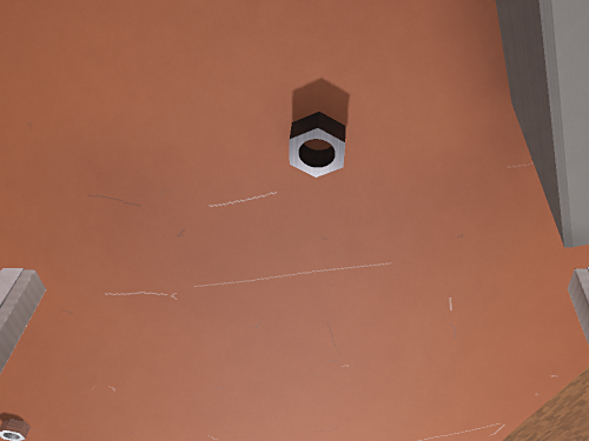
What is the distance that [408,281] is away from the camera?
21.3 cm

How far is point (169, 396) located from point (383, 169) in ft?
0.611

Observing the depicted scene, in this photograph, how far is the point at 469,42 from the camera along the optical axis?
0.459ft

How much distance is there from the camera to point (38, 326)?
0.834ft

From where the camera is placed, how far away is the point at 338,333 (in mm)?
242

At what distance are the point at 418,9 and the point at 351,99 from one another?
32 mm

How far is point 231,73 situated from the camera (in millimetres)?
153

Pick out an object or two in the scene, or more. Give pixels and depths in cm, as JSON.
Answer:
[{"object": "nut", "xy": [315, 156], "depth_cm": 16.8}]

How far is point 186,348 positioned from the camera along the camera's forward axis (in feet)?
0.852

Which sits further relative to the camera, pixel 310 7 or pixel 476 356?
pixel 476 356

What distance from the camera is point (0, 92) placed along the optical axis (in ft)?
0.541

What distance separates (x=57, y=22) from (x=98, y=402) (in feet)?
0.720

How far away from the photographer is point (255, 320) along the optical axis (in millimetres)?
240

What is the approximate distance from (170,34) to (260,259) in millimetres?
92

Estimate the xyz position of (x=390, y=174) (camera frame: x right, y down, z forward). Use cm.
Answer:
(3.1, -1.5, 17.5)

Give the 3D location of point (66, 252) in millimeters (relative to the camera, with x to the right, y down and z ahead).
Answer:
(-85, 12, 216)
